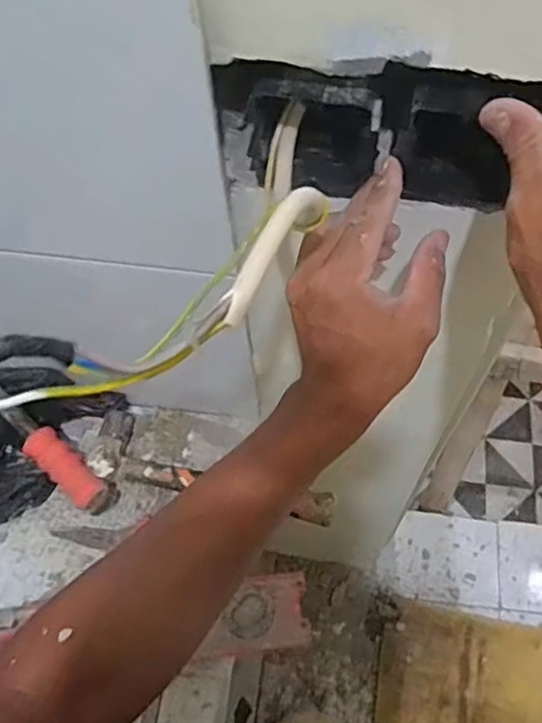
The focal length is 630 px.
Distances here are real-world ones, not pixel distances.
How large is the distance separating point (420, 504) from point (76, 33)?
1.220 meters

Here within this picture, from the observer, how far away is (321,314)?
1.120 feet

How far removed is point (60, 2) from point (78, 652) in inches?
25.86

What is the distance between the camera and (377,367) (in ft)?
1.134

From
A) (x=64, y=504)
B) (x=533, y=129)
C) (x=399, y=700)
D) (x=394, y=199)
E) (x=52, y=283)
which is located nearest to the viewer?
(x=533, y=129)

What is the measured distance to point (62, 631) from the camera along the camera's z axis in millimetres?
357

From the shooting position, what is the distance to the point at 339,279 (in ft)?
1.083

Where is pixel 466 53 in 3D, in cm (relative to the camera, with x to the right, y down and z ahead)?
(9.5, -14.9, 29.7)

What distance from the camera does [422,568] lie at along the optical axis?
4.723ft

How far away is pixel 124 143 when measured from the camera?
808 millimetres

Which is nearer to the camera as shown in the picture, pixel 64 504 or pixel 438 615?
pixel 64 504

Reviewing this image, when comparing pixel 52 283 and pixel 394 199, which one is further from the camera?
pixel 52 283

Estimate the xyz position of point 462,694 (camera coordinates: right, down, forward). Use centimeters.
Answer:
(40.1, 69.1, 130.1)

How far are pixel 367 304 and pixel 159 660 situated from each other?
0.239m

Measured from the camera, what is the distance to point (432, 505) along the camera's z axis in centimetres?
149.5

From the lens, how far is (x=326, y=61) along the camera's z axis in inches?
12.42

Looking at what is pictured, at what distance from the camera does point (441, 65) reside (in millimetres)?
305

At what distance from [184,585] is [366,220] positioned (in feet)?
0.766

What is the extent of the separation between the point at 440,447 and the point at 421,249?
118.0 centimetres

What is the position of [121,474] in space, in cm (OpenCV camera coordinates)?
(-14.8, 11.4, 65.8)

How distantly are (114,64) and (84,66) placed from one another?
33 mm

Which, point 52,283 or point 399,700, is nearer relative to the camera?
point 52,283

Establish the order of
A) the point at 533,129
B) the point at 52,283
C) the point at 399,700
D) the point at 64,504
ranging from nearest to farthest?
the point at 533,129, the point at 64,504, the point at 52,283, the point at 399,700
